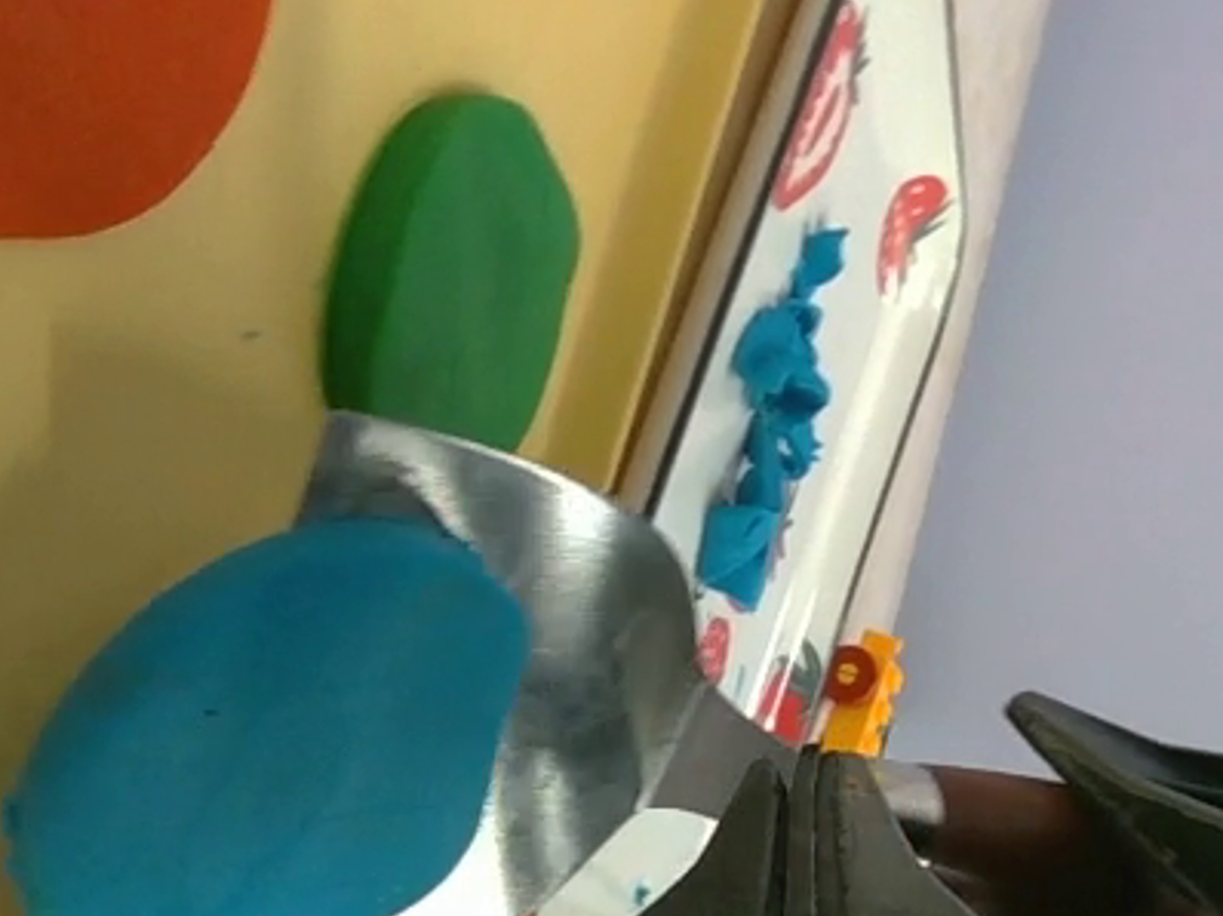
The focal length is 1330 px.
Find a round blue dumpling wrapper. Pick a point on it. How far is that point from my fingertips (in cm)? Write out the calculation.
Where the fingertips would meet: at (812, 785), depth ≈ 14.9 cm
Round blue dumpling wrapper: at (241, 809), depth ≈ 14.8 cm
Forward = object depth − fingertip depth = 14.8 − 14.9 = -0.1 cm
Right of the fingertips ≈ -6.4 cm
Down from the fingertips ≈ 0.3 cm
Distance = √(forward² + right² + down²) = √((-0.1)² + (-6.4)² + 0.3²) = 6.4 cm
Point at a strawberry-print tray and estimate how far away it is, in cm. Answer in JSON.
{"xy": [858, 121], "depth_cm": 38.1}
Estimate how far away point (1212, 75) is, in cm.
71.6
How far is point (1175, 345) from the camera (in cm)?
76.4
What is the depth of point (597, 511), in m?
0.17
